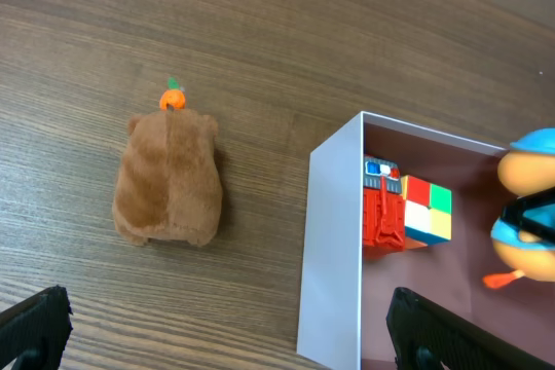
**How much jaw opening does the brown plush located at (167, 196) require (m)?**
0.070

